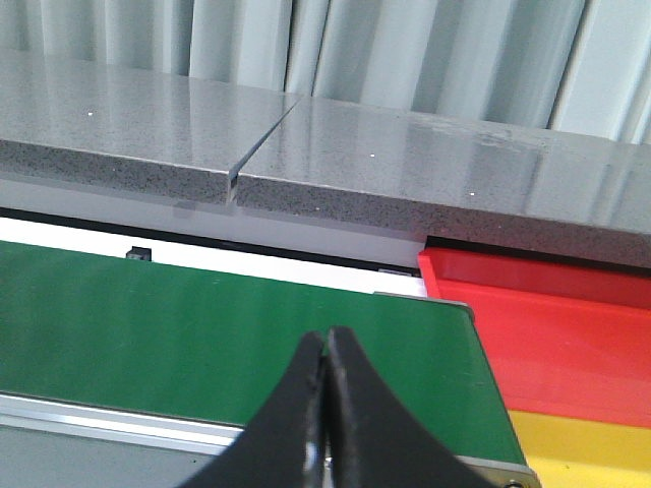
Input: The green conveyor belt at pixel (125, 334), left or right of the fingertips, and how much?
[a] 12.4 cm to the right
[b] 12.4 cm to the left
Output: b
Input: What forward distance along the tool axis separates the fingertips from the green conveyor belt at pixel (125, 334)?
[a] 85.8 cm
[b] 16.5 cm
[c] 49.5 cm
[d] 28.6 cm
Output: b
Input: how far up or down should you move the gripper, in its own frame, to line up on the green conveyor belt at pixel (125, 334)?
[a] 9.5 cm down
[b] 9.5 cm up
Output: a
